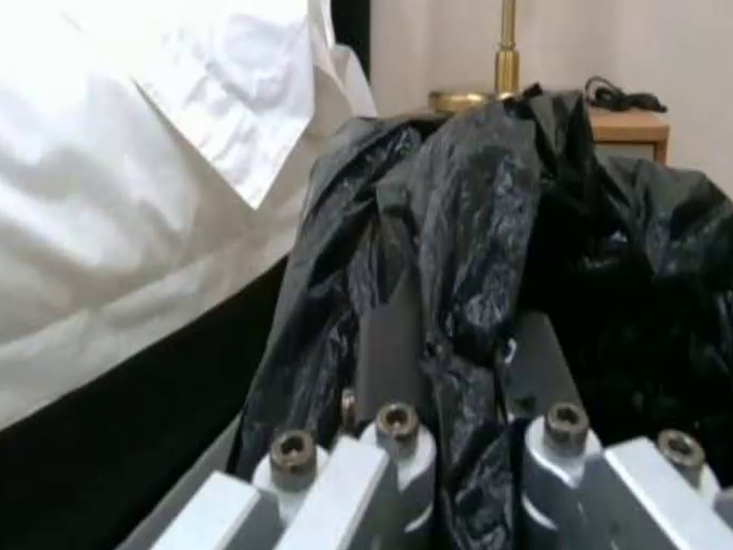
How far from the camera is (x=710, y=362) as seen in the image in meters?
0.14

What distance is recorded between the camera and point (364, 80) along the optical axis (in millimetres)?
1003

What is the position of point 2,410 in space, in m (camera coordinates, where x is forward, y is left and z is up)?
(0.324, 0.219, -0.062)

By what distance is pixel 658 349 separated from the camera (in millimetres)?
145

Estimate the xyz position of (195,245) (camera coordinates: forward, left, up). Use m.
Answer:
(0.460, 0.146, 0.019)

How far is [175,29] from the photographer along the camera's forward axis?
17.39 inches

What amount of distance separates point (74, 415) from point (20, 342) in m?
0.10

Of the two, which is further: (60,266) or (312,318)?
(60,266)

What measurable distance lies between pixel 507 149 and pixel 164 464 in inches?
18.80

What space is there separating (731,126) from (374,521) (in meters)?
1.00

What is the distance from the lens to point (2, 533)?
369mm

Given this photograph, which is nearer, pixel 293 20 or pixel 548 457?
pixel 548 457

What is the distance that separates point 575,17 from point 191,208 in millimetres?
744

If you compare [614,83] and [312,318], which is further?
[614,83]

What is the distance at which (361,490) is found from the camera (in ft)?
0.26

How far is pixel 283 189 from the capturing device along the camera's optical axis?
580 millimetres

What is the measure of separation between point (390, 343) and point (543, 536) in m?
0.04

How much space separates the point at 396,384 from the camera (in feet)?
0.34

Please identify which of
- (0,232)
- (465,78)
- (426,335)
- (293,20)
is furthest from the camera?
(465,78)

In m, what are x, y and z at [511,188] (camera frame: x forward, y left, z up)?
(0.123, -0.035, 0.015)

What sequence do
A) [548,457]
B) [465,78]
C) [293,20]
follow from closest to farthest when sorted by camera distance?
[548,457] → [293,20] → [465,78]

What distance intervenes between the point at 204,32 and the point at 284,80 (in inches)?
2.77

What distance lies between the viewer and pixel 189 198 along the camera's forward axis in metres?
0.45
